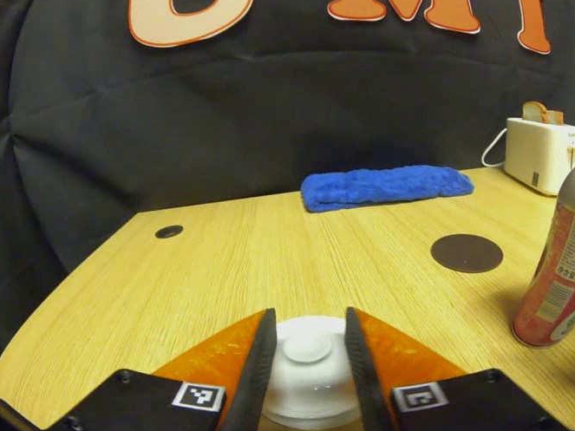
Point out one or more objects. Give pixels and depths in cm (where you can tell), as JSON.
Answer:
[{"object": "white lid", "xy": [307, 370]}, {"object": "dark round coaster", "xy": [467, 251], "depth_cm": 27.6}, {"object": "blue towel", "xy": [385, 186], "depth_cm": 46.8}]

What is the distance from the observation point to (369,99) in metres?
0.47

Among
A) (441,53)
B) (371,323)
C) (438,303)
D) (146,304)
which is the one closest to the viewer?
(371,323)

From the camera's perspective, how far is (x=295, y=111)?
48.3cm

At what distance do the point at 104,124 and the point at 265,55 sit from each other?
369 mm

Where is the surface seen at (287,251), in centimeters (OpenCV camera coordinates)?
(0.0, 5.6, 36.8)

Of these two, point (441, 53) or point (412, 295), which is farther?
point (441, 53)

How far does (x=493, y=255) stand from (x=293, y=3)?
56.2 centimetres

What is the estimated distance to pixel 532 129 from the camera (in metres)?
0.35

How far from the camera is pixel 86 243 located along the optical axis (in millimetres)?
541

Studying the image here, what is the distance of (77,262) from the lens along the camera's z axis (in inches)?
21.33

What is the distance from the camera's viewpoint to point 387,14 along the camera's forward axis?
358 millimetres

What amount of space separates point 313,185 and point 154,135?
0.34 meters

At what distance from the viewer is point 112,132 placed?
470 mm

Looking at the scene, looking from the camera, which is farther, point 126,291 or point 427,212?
point 427,212

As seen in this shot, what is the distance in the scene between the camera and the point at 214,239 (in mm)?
432

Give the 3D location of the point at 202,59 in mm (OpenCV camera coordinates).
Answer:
(-166, -328, 420)

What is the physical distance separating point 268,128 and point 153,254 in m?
0.33
